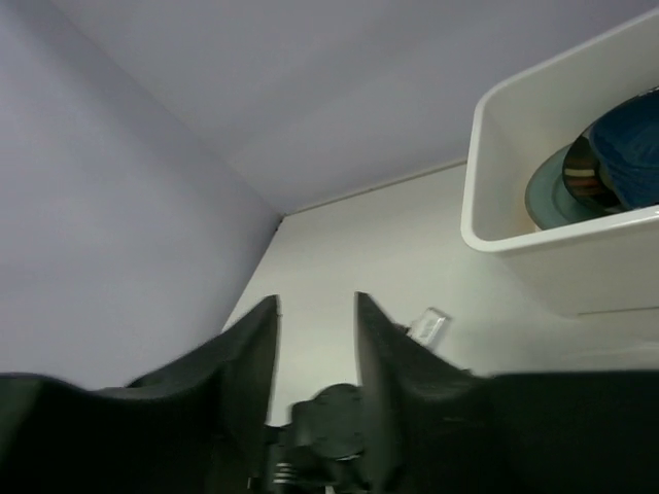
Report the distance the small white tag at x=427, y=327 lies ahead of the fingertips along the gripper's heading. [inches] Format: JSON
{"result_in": 4}
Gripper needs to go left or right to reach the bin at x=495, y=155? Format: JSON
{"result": "right"}
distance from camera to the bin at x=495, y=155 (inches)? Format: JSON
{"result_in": 18}
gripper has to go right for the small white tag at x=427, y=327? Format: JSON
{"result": true}
